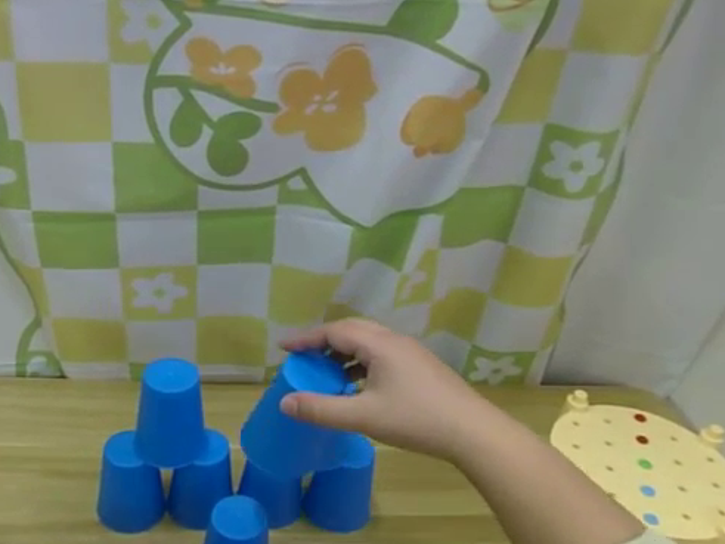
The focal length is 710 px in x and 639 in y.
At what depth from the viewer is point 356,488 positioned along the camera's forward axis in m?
0.622

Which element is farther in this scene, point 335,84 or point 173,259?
point 173,259

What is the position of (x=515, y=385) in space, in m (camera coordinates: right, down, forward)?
(0.168, 0.142, 0.843)

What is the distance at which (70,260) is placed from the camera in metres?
0.631

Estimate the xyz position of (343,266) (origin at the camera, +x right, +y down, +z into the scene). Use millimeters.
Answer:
(-18, -6, 671)

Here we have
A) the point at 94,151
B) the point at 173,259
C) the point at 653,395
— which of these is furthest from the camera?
the point at 653,395

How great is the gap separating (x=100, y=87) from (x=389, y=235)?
298mm

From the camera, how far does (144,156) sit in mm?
584

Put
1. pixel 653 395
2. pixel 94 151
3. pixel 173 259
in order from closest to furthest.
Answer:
1. pixel 94 151
2. pixel 173 259
3. pixel 653 395

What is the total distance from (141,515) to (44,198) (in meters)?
0.317

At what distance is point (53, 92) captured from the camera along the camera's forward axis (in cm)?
54.4

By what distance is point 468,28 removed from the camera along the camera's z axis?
54.5 cm

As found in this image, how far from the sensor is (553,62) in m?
0.628

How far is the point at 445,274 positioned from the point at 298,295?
0.499 feet

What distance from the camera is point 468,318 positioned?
2.575 feet

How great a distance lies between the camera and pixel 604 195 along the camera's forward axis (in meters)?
0.706

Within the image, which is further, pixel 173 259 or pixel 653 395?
pixel 653 395

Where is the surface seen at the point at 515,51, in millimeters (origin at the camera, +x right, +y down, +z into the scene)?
(111, -181, 554)

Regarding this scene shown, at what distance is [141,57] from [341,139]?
0.598 ft

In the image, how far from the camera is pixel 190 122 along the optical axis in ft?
1.870

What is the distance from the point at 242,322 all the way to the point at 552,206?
0.315m

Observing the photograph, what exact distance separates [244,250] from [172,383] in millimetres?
182
